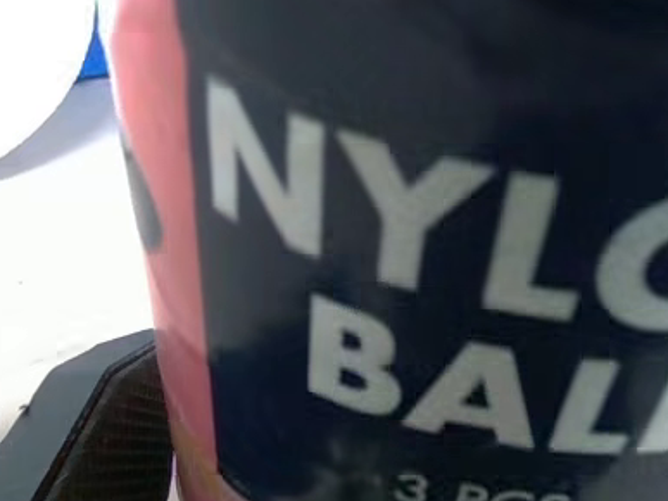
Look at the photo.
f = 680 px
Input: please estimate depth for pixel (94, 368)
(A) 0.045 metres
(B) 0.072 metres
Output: B
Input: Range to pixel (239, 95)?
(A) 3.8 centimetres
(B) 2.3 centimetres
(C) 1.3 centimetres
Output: A
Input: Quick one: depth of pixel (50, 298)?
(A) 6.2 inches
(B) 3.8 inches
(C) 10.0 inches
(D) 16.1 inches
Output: A
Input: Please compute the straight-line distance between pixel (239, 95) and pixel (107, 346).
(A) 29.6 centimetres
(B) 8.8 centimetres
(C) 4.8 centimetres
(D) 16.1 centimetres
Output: C
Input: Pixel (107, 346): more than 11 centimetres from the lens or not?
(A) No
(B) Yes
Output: A
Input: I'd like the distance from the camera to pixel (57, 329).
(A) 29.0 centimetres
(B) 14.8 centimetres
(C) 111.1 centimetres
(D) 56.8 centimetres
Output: B
